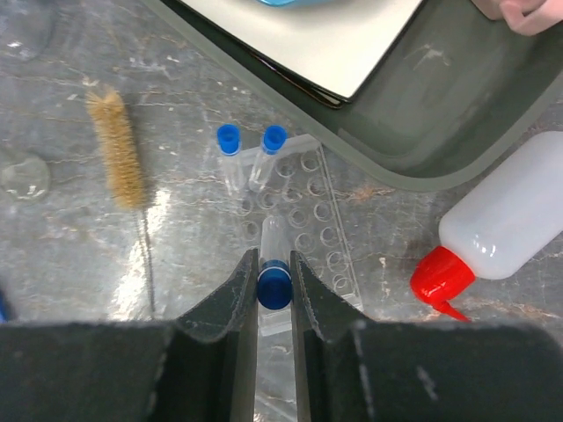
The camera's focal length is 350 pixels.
**From this vantage point, how far off is pixel column 281, row 341?**
27.7 centimetres

**Let me know the depth of pixel column 164, row 360.**
3.3 centimetres

**What is the distance between the camera and pixel column 114, row 191?**
26.6 centimetres

